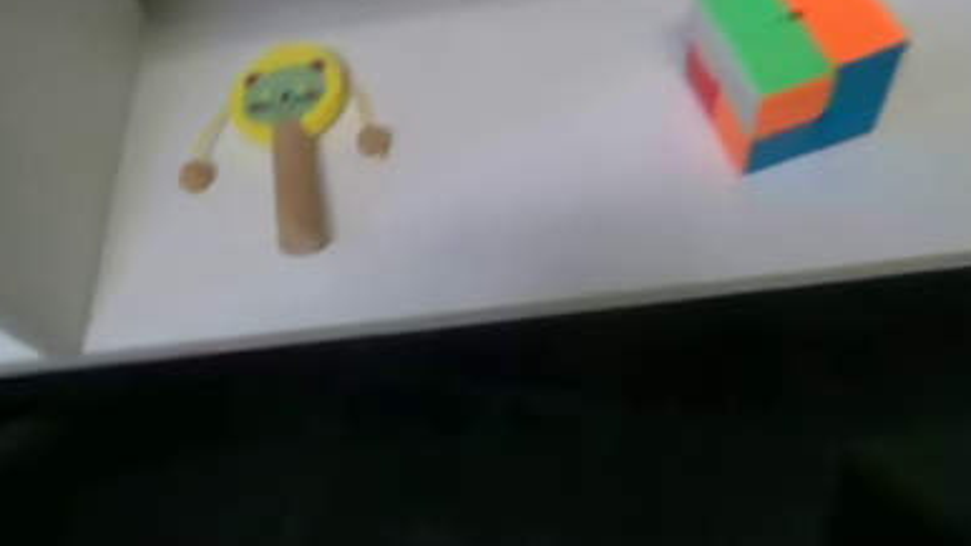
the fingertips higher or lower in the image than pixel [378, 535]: Higher.
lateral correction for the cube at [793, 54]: Right.
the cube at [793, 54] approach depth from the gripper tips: 18.6cm.
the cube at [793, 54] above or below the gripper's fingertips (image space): Above.
